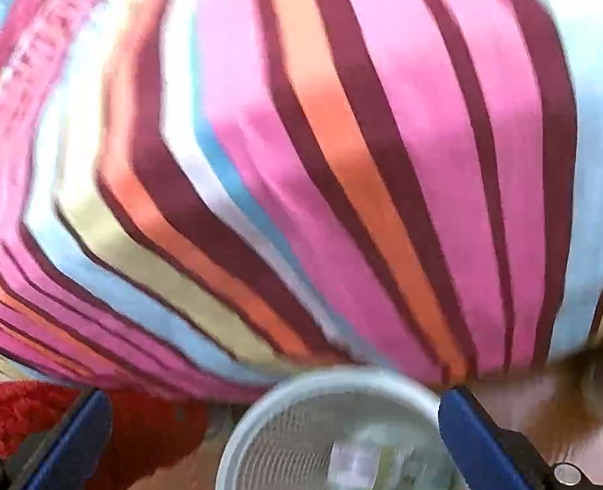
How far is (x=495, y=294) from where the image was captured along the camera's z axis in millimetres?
209

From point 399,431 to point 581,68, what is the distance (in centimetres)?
49.5

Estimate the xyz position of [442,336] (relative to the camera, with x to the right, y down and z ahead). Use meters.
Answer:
(0.094, 0.060, 0.253)

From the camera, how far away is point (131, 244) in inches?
7.41

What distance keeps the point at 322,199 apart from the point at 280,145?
0.092 feet

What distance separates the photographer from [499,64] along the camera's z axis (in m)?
0.11

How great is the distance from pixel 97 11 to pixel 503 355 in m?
0.46

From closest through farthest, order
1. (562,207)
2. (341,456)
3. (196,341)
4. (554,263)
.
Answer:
1. (562,207)
2. (554,263)
3. (196,341)
4. (341,456)

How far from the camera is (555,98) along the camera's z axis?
11.3 cm

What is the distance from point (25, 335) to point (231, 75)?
299 millimetres

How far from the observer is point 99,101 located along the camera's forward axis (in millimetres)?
192

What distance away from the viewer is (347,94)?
13.0 centimetres

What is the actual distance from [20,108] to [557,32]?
0.38m

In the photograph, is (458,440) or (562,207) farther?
(562,207)

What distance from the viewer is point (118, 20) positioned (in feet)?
0.77

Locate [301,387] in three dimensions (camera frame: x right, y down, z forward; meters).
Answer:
(0.001, 0.129, 0.351)

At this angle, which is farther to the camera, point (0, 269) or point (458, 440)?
point (0, 269)

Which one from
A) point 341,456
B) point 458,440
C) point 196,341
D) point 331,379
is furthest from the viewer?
point 341,456

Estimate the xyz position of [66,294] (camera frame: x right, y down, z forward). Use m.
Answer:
(-0.153, 0.030, 0.229)

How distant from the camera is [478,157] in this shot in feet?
0.45

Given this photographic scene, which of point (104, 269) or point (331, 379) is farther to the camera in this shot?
point (331, 379)

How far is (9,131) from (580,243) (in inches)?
16.39

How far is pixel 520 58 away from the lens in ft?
0.36
